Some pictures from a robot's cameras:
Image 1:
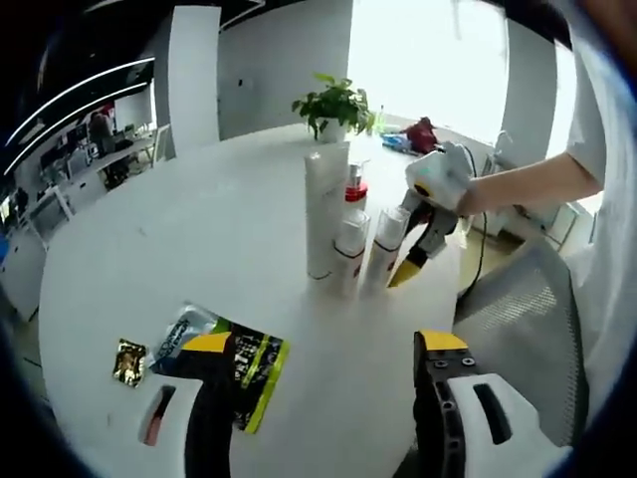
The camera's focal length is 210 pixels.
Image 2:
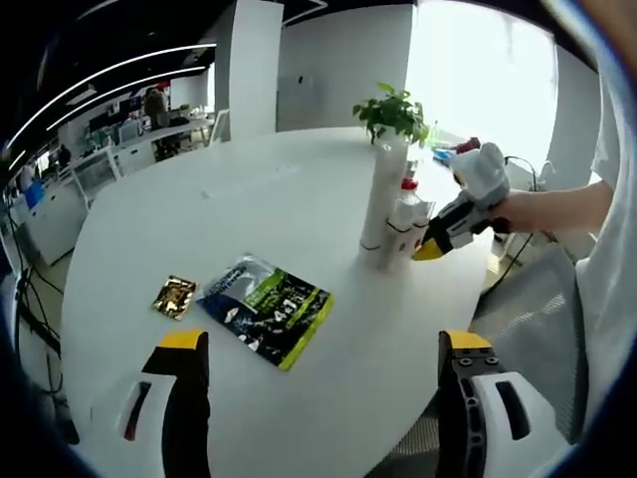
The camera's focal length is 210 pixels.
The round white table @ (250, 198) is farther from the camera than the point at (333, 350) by 25.1 centimeters.
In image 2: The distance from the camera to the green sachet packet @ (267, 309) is 24.5 centimeters.
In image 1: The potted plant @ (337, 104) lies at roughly 79.8 centimeters from the camera.
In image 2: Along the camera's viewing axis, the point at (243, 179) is 54.9 centimeters out.
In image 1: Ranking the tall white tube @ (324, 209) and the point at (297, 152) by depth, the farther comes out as the point at (297, 152).
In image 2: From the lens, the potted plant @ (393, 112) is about 82.2 centimeters away.
